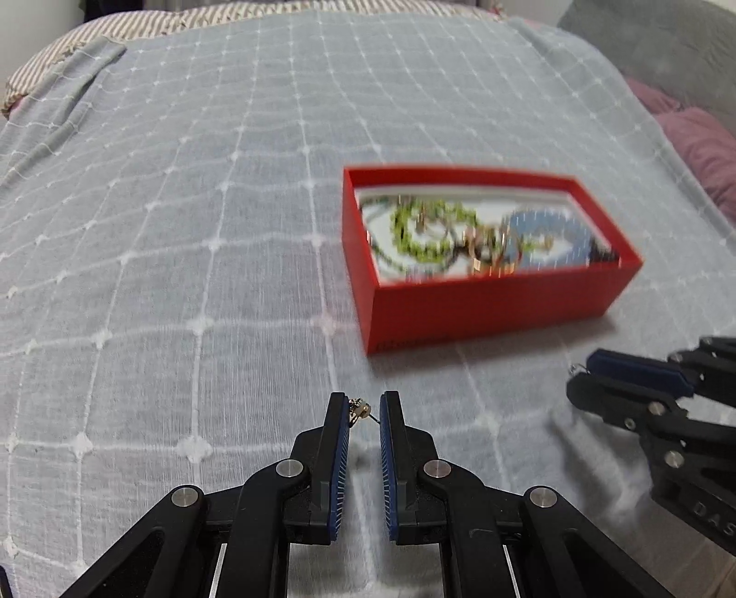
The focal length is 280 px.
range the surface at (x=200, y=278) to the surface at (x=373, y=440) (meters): 0.143
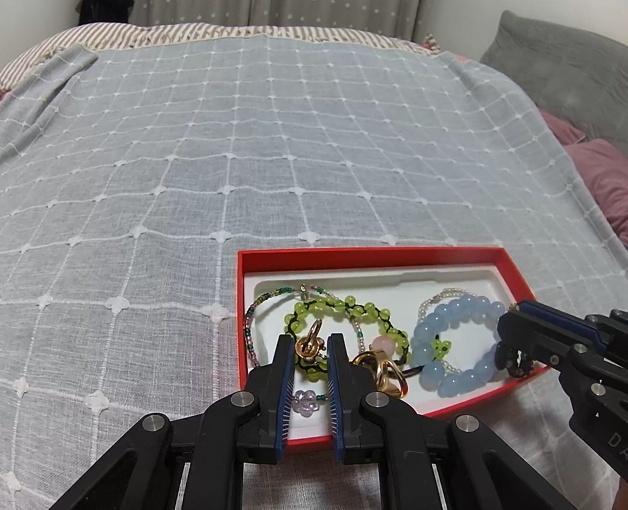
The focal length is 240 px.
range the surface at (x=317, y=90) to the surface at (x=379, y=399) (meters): 0.582
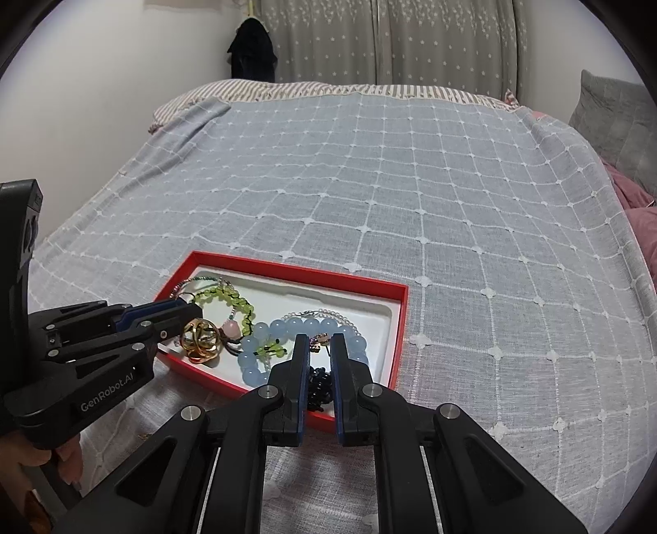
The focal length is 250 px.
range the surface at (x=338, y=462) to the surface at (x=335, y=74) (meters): 2.607
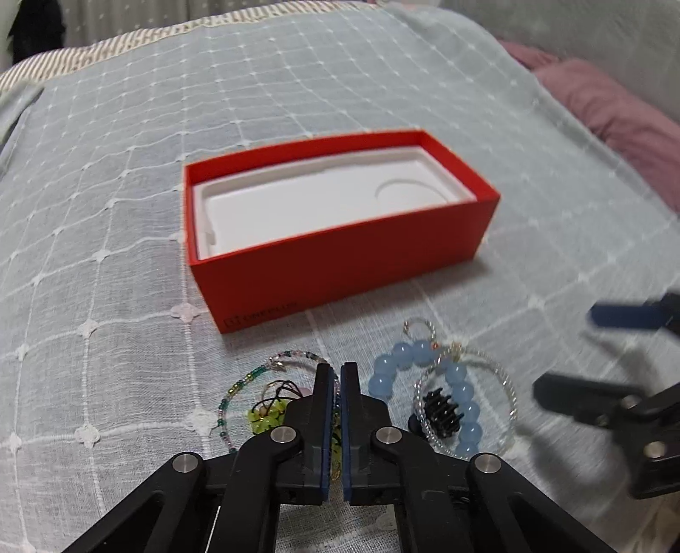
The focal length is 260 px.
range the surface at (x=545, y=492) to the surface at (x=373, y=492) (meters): 0.124
